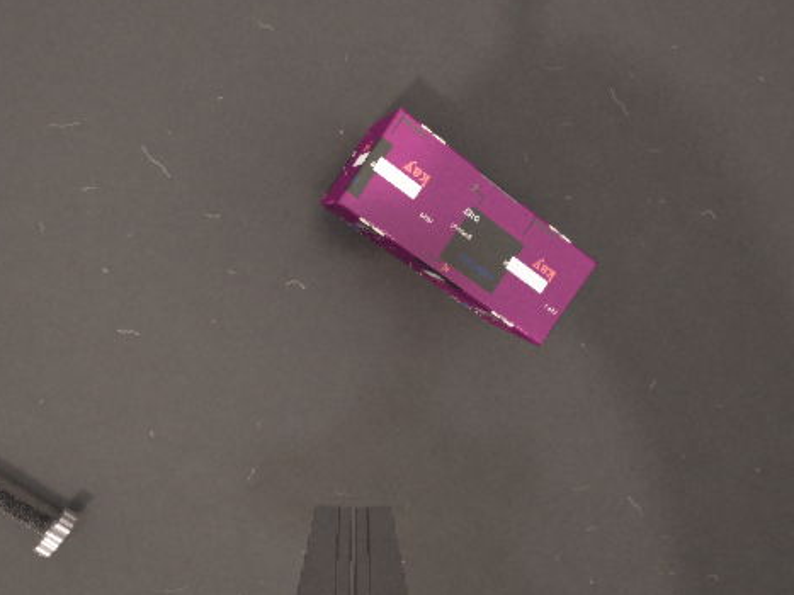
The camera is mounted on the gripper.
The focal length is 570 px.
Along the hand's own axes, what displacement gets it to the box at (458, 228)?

Travel 3.7 cm right, 3.7 cm up and 10.8 cm forward.

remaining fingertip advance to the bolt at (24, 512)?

8.6 cm from the fingertips.

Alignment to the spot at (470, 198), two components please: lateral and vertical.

Needs 4.1 cm right and 4.7 cm up to point at the spot at (470, 198).

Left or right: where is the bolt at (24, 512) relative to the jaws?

From what I can see, left.

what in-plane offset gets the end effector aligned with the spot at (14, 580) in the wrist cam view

Approximately 14.6 cm left and 11.1 cm down.

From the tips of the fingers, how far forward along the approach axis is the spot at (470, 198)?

Roughly 11.2 cm.

